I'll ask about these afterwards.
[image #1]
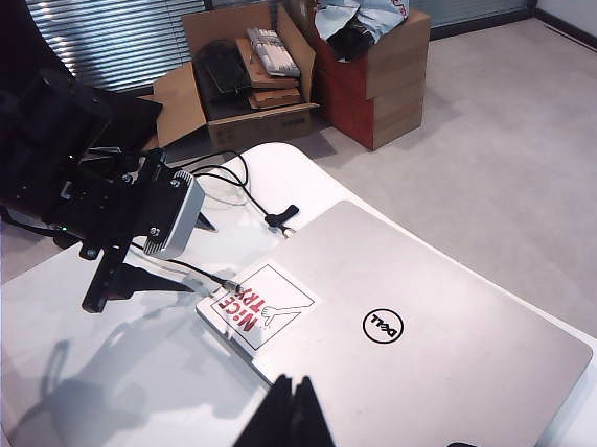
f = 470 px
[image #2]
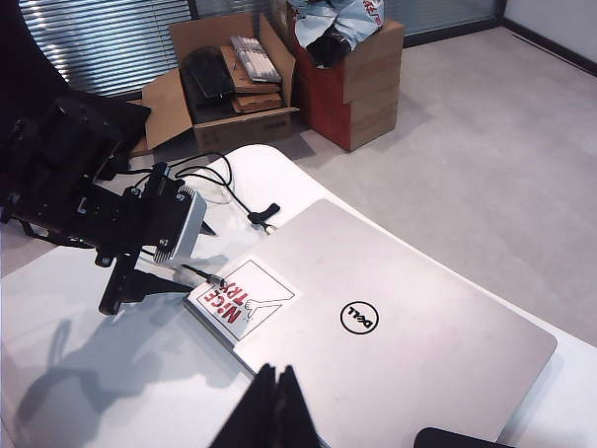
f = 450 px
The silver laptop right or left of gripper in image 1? right
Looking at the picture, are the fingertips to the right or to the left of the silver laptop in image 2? left
